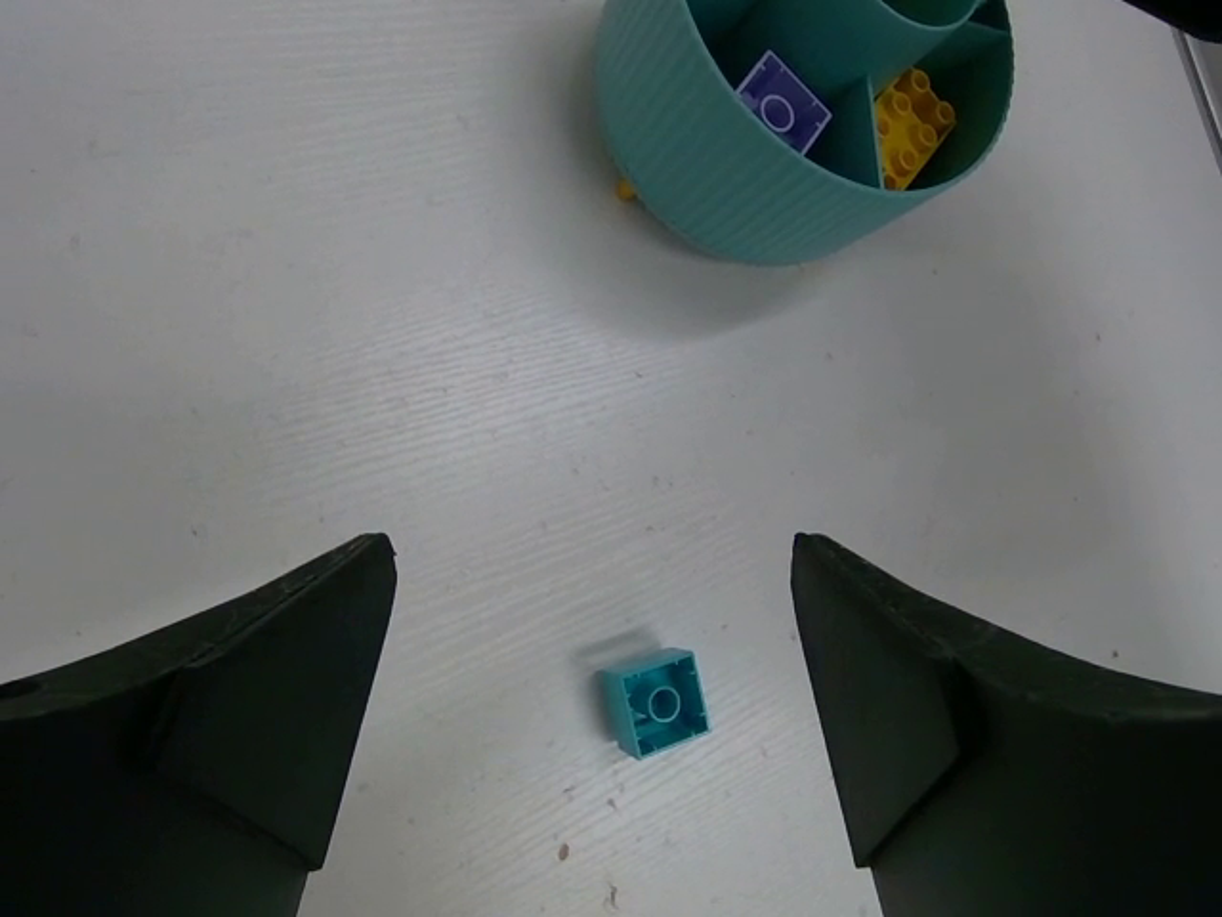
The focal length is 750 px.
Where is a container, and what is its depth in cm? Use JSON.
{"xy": [764, 191], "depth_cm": 25.9}
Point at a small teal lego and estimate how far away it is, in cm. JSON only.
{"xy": [655, 702], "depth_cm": 28.7}
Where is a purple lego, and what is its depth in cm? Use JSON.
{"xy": [783, 100], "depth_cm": 25.6}
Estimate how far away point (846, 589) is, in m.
0.114
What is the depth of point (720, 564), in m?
0.318
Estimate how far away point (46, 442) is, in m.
0.234
